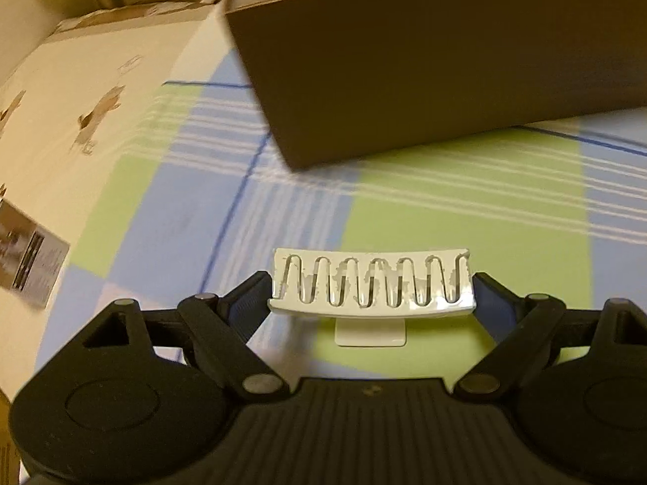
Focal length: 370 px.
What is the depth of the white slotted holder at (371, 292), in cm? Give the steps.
Real size ≈ 7.7 cm
Edges: (272, 297), (473, 297)
Size in pixels = 473 − 272 = 201 px
Depth = focal length × real size ÷ size in pixels = 370 × 7.7 ÷ 201 = 14.2 cm
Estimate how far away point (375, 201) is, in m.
0.216
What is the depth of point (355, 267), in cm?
14.6
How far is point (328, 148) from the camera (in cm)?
21.7
